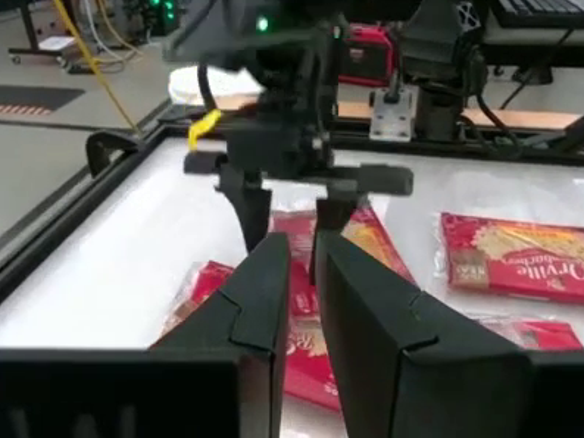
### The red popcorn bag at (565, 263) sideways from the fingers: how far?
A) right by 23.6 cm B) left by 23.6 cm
A

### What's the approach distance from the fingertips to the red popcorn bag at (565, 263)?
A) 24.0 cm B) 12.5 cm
A

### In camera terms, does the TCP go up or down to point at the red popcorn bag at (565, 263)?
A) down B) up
A

